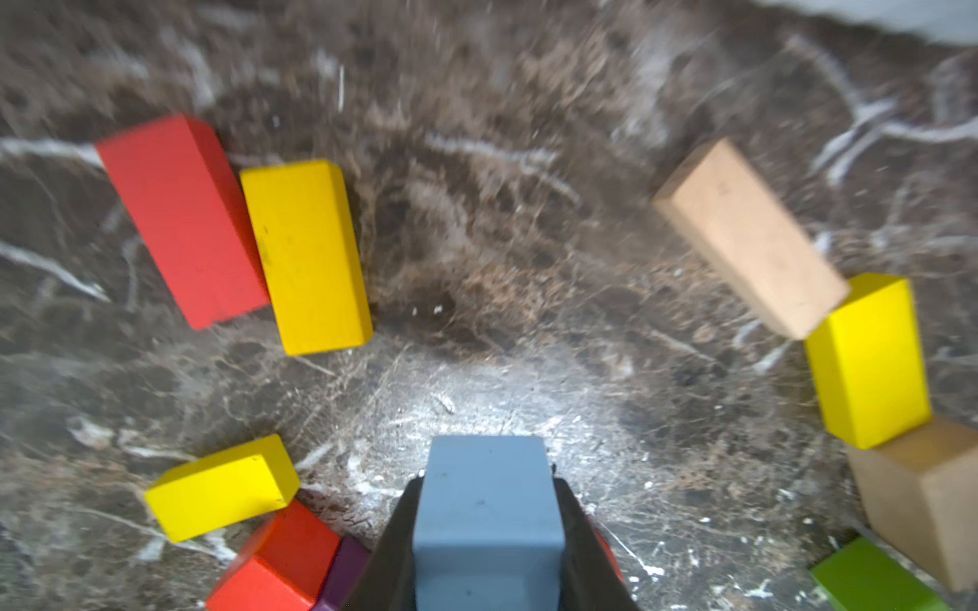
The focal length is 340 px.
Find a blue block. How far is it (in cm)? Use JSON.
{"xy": [487, 527], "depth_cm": 6.9}
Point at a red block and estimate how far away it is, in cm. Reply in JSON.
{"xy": [168, 166], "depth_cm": 10.8}
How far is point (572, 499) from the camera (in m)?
0.084
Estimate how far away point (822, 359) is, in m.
0.138
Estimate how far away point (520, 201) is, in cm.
12.9
